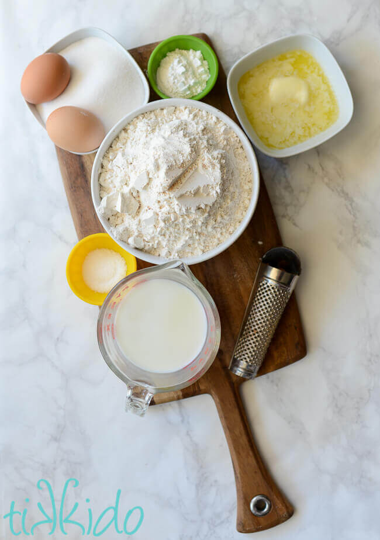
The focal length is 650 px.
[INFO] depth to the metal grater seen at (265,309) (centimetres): 64
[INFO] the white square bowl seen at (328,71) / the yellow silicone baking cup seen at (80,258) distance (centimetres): 31
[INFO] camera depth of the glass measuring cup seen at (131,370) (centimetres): 60
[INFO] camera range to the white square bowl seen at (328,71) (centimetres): 66
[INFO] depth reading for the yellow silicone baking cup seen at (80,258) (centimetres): 65
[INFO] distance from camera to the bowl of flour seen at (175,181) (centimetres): 58
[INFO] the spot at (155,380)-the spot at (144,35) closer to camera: spot at (155,380)
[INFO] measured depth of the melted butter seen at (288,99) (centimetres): 66
